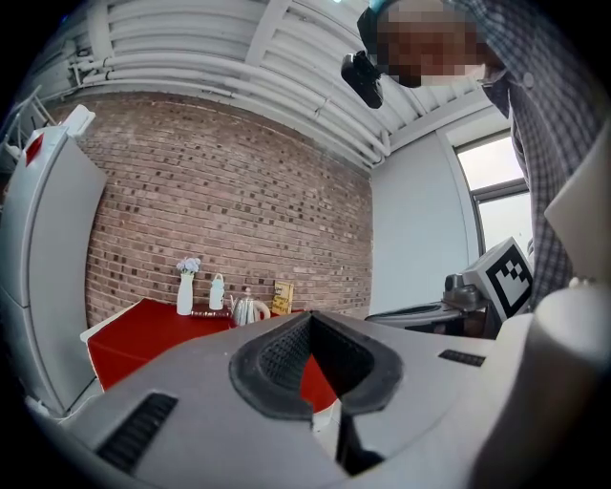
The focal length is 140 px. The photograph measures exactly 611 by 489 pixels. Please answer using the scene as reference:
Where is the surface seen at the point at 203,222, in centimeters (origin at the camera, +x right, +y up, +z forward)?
(-70.5, 14.4, 85.9)

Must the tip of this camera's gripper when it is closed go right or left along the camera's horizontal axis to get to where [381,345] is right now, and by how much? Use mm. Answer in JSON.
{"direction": "right", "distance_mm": 26}

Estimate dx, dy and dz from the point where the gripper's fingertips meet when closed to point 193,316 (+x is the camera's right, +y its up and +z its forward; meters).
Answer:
(-0.644, -0.358, 0.523)

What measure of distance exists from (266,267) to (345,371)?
41.32 inches

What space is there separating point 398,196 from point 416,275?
92.3 cm

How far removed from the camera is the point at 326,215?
139.3 centimetres

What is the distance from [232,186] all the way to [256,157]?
0.349m

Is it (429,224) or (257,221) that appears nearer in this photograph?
(257,221)

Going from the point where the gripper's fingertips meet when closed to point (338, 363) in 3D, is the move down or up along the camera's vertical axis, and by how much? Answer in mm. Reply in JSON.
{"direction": "down", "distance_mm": 19}

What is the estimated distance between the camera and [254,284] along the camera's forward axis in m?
0.997

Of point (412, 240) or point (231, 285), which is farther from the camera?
point (412, 240)

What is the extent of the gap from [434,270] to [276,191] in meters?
1.598

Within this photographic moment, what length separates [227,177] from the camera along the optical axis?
3.139 feet

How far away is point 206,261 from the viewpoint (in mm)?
850

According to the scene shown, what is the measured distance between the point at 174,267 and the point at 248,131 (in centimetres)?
125.5

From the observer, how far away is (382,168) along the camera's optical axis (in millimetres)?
1719

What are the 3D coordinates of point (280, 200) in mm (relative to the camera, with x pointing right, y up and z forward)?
(-225, 358, 1162)

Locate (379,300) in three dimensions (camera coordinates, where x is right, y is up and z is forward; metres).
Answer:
(0.844, -0.672, 1.525)

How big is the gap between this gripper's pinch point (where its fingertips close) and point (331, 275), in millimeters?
1289

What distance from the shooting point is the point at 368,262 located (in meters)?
1.643

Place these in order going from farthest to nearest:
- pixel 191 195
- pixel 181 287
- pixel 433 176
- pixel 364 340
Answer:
pixel 433 176 → pixel 191 195 → pixel 181 287 → pixel 364 340

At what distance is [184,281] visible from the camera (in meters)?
0.666

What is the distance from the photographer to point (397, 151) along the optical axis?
152.1 cm

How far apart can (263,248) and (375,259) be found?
133.5 cm

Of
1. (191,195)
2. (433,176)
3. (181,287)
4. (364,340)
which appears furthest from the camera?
(433,176)

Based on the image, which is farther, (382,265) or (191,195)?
(382,265)

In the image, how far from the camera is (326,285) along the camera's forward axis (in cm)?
131.0
